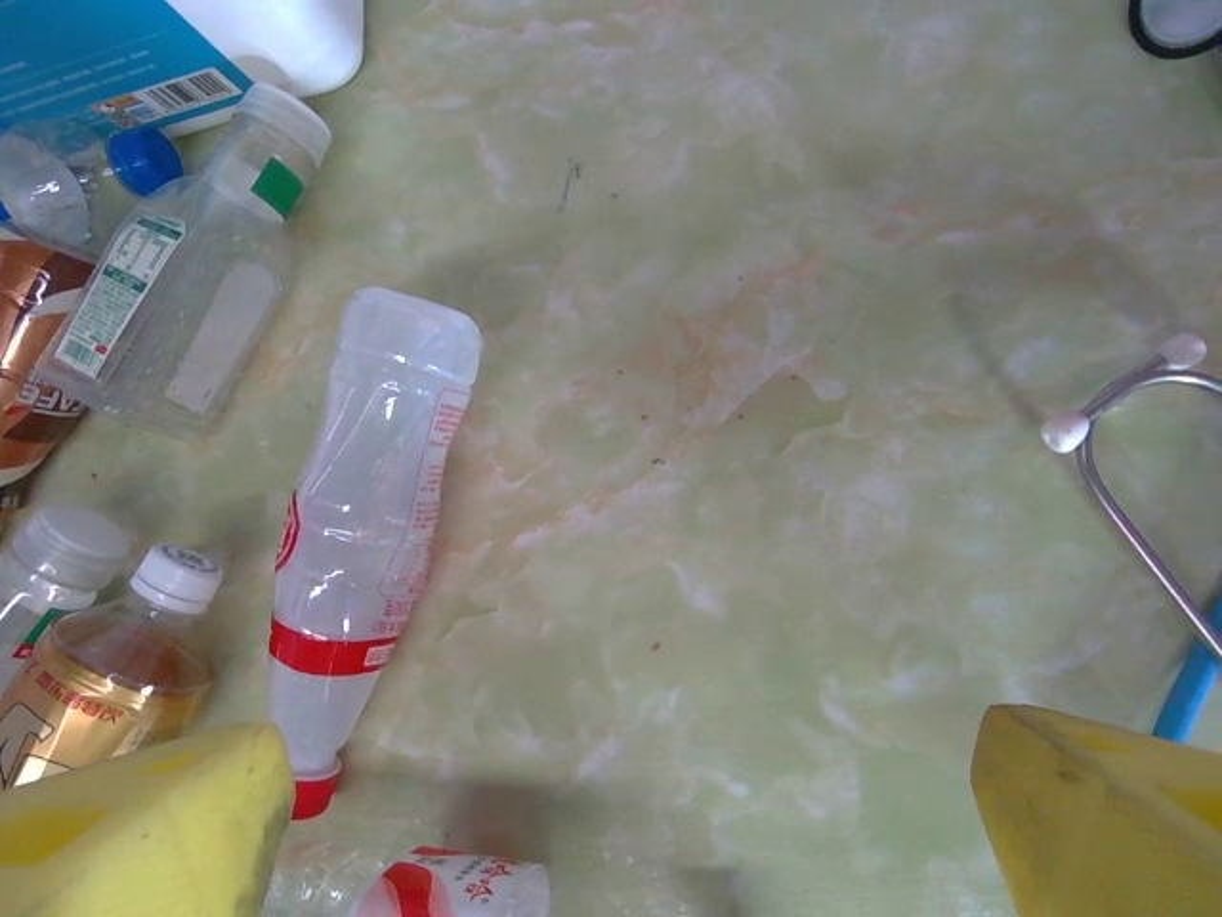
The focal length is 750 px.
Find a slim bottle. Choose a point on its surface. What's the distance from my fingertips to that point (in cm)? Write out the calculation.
Where the fingertips would meet: at (630, 751), depth ≈ 9.3 cm
Slim bottle: at (188, 281), depth ≈ 31.4 cm
Forward = object depth − fingertip depth = 31.4 − 9.3 = 22.1 cm
Right of the fingertips ≈ -18.4 cm
Down from the fingertips ≈ -11.2 cm
Straight-line distance = √(forward² + right² + down²) = √(22.1² + (-18.4)² + (-11.2)²) = 30.9 cm
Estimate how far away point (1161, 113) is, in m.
0.277
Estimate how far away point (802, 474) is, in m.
0.284
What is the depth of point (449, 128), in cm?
35.8
